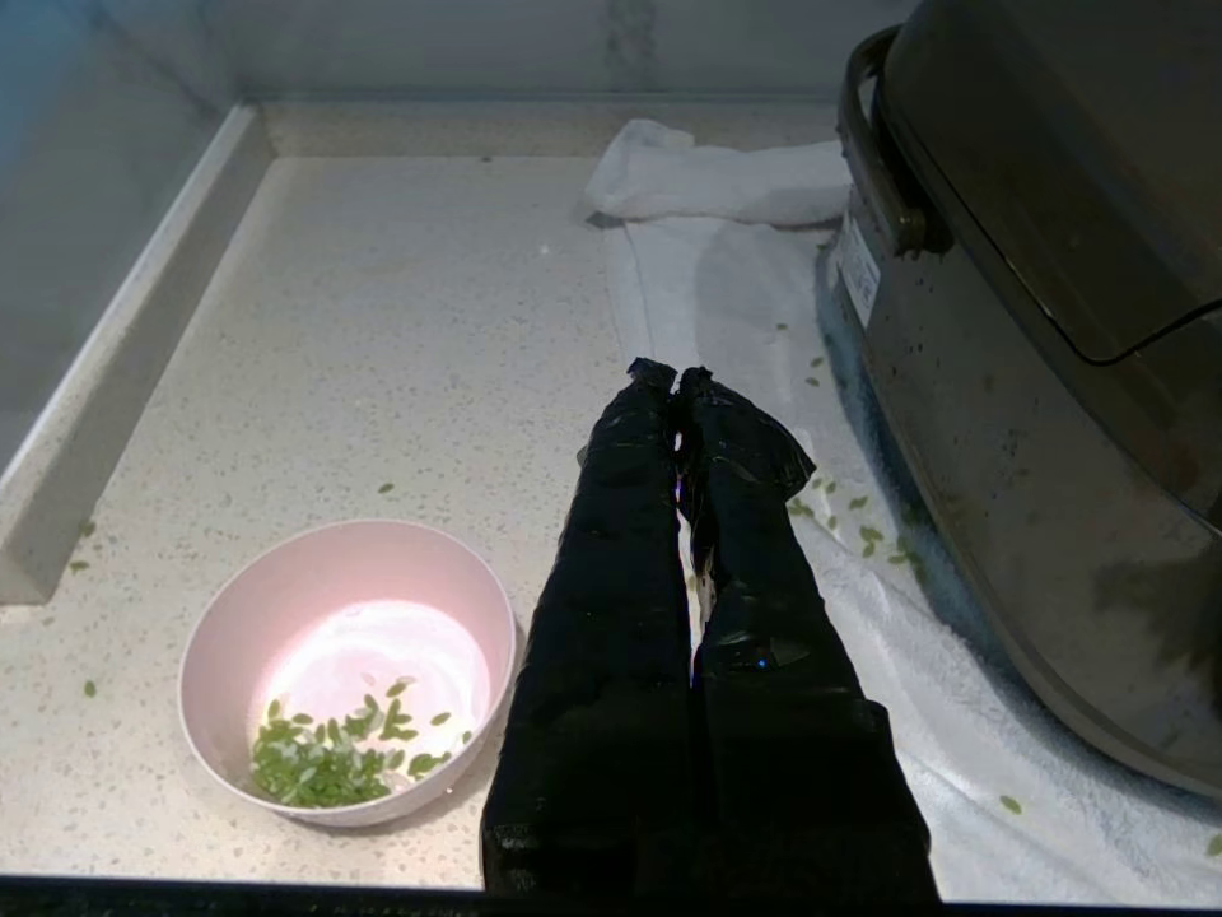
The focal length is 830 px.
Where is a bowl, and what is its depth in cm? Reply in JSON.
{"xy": [332, 599], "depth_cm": 34.6}
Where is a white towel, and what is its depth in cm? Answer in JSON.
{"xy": [740, 293], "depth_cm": 50.6}
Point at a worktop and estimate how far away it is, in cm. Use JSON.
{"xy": [383, 331], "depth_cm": 48.7}
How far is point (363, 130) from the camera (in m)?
0.623
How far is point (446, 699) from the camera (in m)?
0.330
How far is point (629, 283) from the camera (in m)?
0.518
